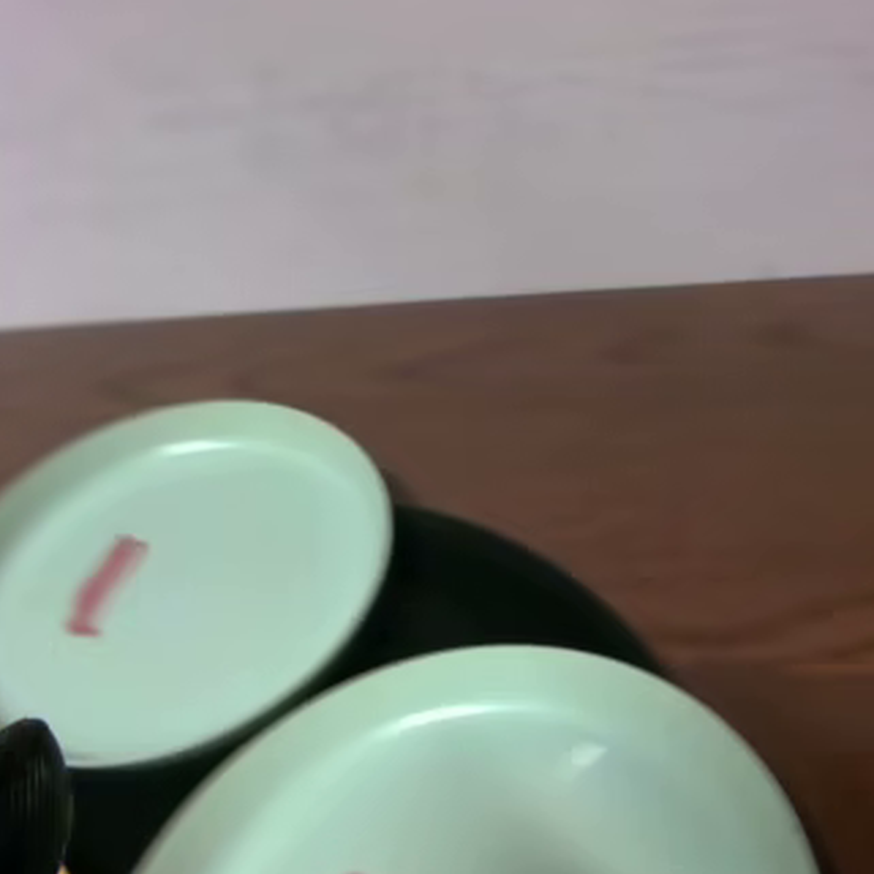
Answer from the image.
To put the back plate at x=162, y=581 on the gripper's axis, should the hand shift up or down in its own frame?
down
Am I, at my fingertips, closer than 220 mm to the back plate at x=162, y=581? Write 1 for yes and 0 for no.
0
